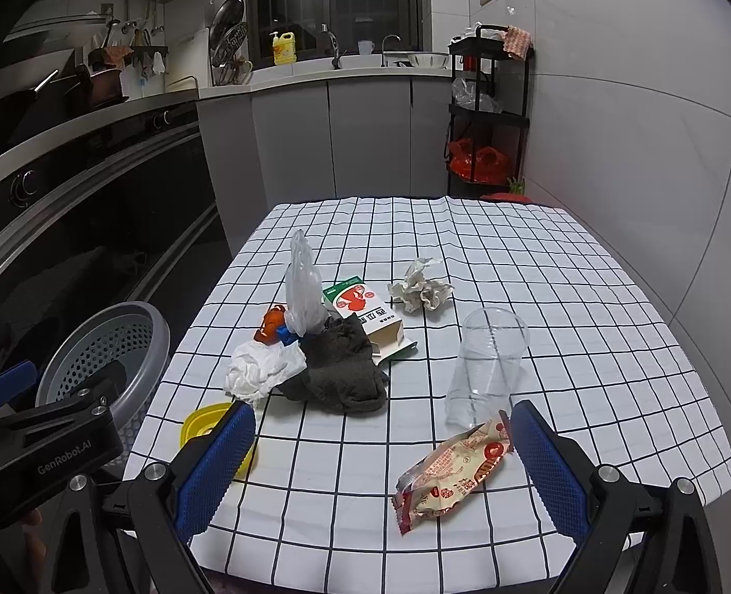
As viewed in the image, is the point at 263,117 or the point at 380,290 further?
the point at 263,117

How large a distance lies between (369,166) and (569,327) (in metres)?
1.25

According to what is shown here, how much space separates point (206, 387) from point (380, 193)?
1326 millimetres

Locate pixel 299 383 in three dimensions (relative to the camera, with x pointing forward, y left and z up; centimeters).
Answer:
(26.5, 5.8, -7.5)

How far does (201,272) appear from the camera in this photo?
2.909ft

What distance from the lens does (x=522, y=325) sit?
34.2 cm

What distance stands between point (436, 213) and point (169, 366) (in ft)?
1.73

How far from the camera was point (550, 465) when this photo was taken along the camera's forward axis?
7.0 centimetres

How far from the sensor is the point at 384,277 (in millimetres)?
436

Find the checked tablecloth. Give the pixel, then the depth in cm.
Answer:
(484, 261), 45.8 cm

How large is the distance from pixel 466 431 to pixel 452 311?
0.17 meters

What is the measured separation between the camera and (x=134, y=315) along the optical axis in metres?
0.41

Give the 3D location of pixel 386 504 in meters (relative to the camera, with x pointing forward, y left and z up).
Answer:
(0.200, -0.014, -0.155)

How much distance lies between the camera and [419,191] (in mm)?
1451

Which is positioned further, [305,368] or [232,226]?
[232,226]

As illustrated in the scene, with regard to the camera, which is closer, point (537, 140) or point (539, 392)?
point (539, 392)

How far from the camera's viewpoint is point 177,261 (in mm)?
757

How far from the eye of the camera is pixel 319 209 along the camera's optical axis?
0.65 m
